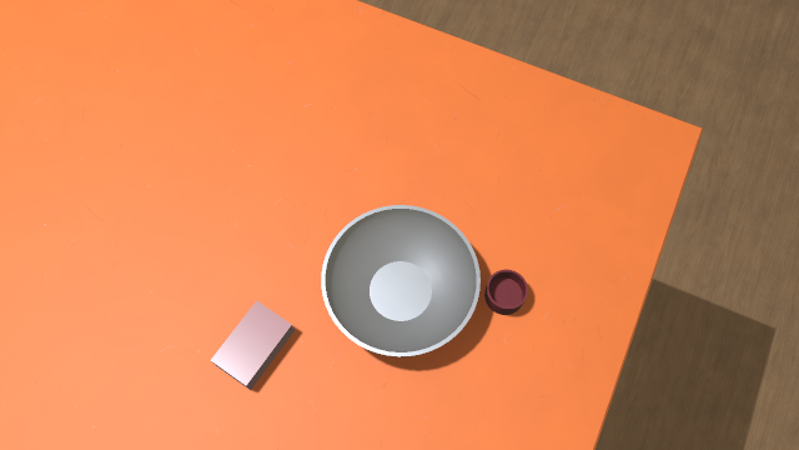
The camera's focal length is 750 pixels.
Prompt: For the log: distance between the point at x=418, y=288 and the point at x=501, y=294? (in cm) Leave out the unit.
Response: 7.4

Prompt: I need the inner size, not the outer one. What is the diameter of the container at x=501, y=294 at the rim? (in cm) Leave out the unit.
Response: 3.2

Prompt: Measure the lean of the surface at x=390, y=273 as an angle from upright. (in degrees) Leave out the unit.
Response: 90

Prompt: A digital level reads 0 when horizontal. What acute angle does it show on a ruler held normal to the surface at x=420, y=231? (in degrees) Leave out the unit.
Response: 47

